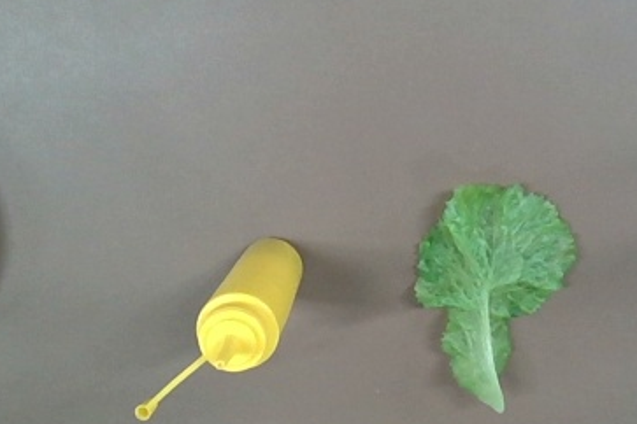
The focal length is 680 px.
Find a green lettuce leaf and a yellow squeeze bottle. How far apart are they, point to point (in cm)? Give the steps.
Green lettuce leaf: at (497, 254), depth ≈ 50.8 cm
Yellow squeeze bottle: at (239, 325), depth ≈ 37.3 cm
Offset in the image plane ≈ 16.3 cm
Depth offset = 50.8 − 37.3 = 13.5 cm
Total distance = √(offset in the image plane² + depth offset²) = √(16.3² + 13.5²) = 21.2 cm
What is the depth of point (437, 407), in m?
0.558
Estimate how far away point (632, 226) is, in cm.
52.7
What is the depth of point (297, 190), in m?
0.515
